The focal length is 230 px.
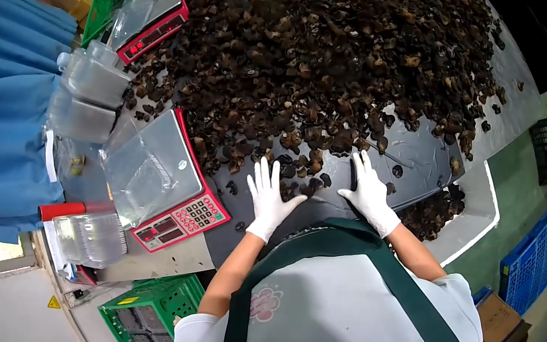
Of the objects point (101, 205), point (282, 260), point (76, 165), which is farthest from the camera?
point (101, 205)

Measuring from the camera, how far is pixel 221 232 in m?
0.559

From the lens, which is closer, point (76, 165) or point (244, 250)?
point (244, 250)

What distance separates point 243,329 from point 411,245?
34.4cm

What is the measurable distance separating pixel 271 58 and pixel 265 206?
0.351 meters

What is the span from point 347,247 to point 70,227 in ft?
2.591

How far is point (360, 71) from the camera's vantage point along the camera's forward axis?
47.1cm

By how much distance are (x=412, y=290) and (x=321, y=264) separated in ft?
0.403

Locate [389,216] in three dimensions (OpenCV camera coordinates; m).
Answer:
(0.236, 0.094, 0.411)

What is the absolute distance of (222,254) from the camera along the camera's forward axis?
1.841ft

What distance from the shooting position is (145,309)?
554mm

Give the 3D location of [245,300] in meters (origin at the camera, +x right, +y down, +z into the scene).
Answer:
(-0.033, 0.165, 0.255)

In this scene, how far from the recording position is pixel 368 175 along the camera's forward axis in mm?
459

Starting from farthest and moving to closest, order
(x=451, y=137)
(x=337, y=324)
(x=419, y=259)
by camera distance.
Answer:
(x=451, y=137) > (x=419, y=259) > (x=337, y=324)

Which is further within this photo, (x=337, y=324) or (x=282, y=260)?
(x=282, y=260)

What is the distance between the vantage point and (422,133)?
1.582 feet

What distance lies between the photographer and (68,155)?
59.2cm

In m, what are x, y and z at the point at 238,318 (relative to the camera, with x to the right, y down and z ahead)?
(-0.040, 0.180, 0.233)

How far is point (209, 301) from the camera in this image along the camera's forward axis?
0.365 metres

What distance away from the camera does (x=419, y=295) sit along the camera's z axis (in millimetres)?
189

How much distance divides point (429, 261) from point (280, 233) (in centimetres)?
34.2

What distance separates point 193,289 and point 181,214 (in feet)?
1.162
